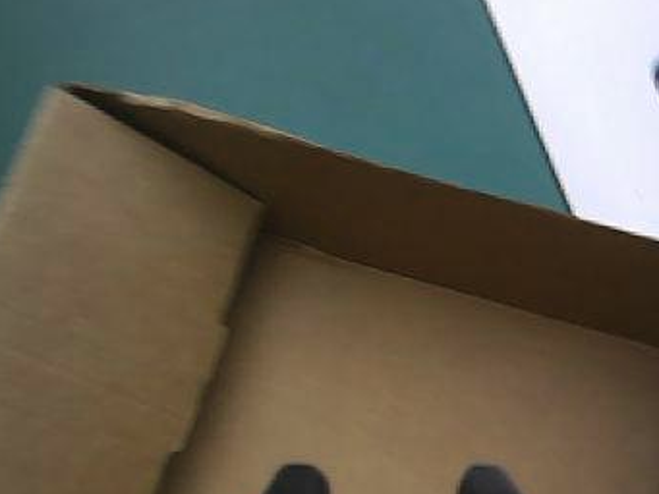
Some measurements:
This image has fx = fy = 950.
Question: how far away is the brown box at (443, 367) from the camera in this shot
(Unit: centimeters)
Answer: I'd estimate 41.9 cm.

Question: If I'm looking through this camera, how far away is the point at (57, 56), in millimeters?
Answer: It's roughly 527 mm from the lens.

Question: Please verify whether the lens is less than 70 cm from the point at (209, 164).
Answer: Yes

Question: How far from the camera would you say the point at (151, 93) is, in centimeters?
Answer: I'd say 51.1 cm.

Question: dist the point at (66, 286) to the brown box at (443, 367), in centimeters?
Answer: approx 16.6 cm

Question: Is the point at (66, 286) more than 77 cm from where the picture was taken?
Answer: No

